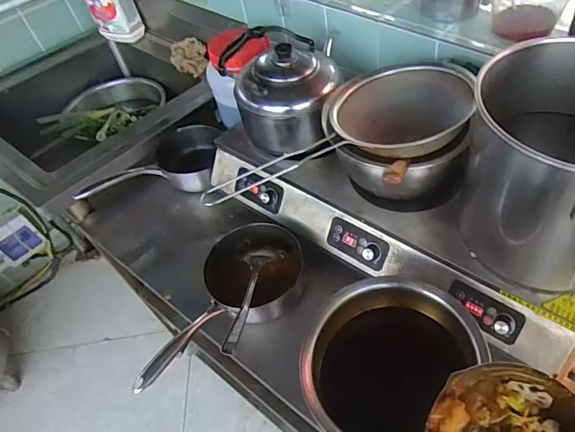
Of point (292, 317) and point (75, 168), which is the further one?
point (75, 168)

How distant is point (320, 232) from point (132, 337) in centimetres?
109.0

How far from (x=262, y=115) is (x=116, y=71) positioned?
1.029 metres

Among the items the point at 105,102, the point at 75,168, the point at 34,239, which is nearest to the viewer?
the point at 75,168

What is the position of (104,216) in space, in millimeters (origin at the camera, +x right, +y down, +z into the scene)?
(-463, 1, 1225)

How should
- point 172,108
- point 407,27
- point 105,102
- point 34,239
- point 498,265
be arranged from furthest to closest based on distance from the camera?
point 34,239
point 105,102
point 172,108
point 407,27
point 498,265

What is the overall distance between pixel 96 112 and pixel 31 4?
360mm

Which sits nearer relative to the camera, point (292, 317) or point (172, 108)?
point (292, 317)

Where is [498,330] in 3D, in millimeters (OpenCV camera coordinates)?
(364, 196, 702)

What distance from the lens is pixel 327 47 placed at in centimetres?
101.2

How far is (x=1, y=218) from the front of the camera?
1748mm

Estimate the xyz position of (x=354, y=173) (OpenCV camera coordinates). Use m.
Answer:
(0.130, -0.082, 0.824)

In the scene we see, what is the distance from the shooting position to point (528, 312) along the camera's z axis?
0.680 metres

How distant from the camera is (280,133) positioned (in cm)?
97.9

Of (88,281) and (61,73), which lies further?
(88,281)

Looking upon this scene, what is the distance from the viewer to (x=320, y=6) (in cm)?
101.7

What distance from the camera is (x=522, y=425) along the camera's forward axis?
1.560 feet

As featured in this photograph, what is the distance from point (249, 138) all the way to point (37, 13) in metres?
0.973

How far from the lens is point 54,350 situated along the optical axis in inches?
69.09

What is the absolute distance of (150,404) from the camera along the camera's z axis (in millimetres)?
1564

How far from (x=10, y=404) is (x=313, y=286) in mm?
1305

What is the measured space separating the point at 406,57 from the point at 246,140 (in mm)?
415

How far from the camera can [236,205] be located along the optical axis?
45.66 inches
